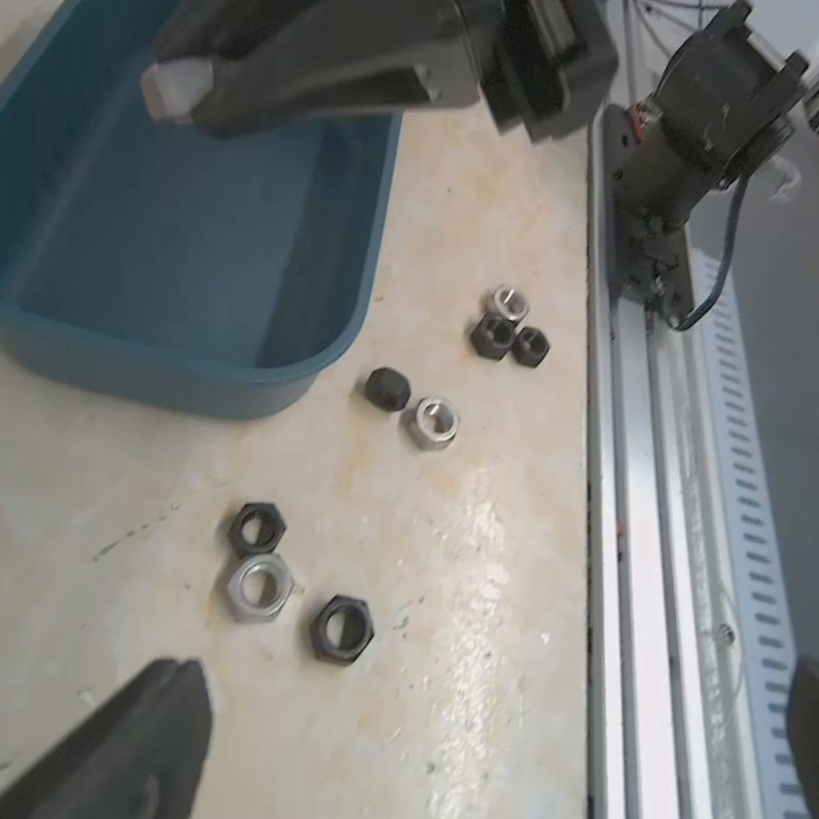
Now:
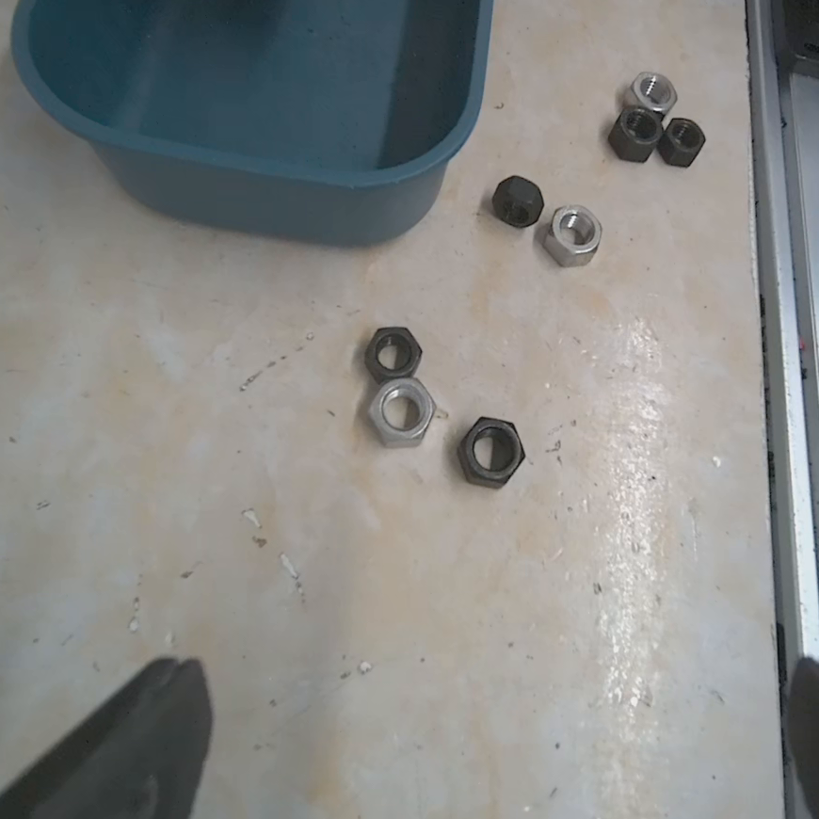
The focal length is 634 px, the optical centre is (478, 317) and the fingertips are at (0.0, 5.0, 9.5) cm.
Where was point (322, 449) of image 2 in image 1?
[173, 624]
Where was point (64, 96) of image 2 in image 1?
out of view
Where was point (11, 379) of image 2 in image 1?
out of view
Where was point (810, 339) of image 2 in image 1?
[625, 526]
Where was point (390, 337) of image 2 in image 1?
[256, 512]
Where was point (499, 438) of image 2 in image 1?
[352, 616]
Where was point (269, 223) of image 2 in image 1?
[150, 395]
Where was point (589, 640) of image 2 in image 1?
out of view
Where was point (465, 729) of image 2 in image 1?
out of view
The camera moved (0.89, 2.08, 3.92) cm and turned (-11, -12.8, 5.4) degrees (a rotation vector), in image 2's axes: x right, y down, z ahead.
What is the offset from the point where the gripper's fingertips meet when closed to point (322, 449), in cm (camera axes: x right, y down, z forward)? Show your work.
In image 1: (173, 624)
Lens distortion: small, but non-square pixels can throw off triangulation
Depth by eye ≈ 24.2 cm
Right of the camera ≈ -6.0 cm
Down from the camera ≈ 4.7 cm
Offset = (right, down, depth) - fingertips = (-6.0, 4.7, 24.2) - (0.0, 5.0, 9.5) = (-6.0, -0.3, 14.7) cm
Is that point where the fingertips would close? no
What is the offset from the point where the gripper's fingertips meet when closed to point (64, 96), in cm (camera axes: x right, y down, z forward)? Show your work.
In image 1: out of view, so can't triangulate
Depth by eye ≈ 22.5 cm
Right of the camera ≈ -14.8 cm
Down from the camera ≈ -7.4 cm
Offset = (right, down, depth) - fingertips = (-14.8, -7.4, 22.5) - (0.0, 5.0, 9.5) = (-14.8, -12.4, 13.0) cm
Is that point where the fingertips would close? no
